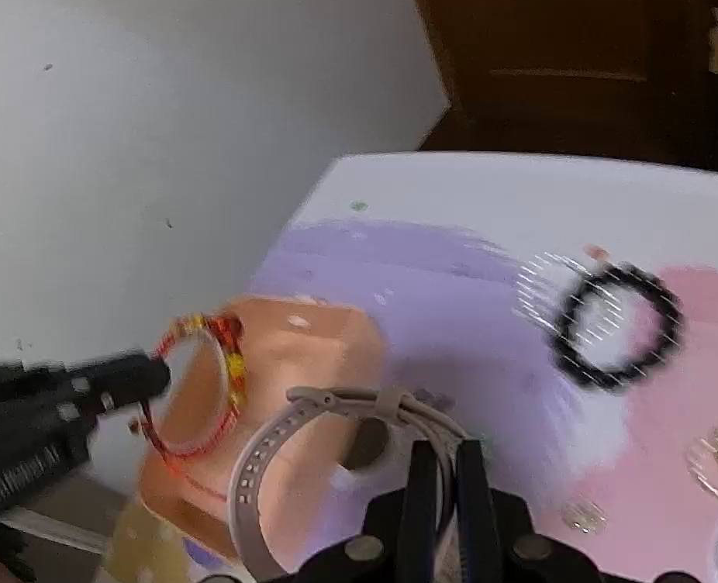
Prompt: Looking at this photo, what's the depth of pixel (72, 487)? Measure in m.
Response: Approximately 0.758 m.

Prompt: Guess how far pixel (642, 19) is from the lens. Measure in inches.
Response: Approximately 41.5 in.

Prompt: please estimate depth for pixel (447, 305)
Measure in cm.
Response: Approximately 34.3 cm.

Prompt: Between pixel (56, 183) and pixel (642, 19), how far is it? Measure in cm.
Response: Approximately 151.6 cm.

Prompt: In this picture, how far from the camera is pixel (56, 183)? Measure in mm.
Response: Approximately 691 mm.

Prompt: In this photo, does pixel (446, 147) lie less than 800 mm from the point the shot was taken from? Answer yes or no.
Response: No.

